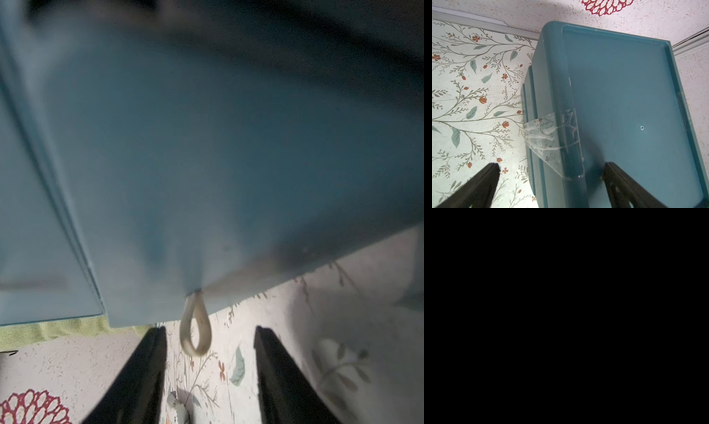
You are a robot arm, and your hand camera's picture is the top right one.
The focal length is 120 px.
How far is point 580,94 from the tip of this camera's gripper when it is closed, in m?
0.061

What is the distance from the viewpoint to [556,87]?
0.090m

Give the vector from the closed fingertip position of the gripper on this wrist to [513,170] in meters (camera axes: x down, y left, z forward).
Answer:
(0.094, 0.117, 0.156)

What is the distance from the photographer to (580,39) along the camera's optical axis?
4.34 inches

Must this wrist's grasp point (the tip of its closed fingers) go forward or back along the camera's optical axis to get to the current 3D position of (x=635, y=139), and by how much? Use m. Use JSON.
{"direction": "forward", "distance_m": 0.029}

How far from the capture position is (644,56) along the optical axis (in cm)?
15.3

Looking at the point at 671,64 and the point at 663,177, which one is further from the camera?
the point at 671,64

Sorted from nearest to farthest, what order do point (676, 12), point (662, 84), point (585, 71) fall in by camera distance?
point (585, 71), point (662, 84), point (676, 12)

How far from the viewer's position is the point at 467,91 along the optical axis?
0.230 metres

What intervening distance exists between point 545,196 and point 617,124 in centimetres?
11.1

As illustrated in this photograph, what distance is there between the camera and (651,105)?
14.5 cm

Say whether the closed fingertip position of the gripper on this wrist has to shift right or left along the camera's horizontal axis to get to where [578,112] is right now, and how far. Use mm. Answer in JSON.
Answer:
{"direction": "right", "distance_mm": 20}

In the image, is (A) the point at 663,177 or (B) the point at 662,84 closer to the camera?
(A) the point at 663,177

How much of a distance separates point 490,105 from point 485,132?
58 millimetres

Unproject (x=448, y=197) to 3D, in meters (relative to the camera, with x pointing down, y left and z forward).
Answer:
(0.046, 0.064, 0.052)

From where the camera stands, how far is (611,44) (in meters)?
0.129

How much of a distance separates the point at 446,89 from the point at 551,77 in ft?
0.908

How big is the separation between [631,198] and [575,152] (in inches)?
1.51

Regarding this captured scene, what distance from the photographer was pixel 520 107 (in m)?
0.280

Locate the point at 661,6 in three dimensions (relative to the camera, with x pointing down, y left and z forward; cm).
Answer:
(-25.9, -25.6, 37.2)

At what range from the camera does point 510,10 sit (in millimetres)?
283

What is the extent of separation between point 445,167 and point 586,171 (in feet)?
0.931

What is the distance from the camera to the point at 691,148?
6.55 inches

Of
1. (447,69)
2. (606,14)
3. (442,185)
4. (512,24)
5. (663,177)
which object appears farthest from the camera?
(606,14)

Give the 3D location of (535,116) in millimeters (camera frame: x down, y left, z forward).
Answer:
(16, 46, 147)

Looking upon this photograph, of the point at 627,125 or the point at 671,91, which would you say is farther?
the point at 671,91
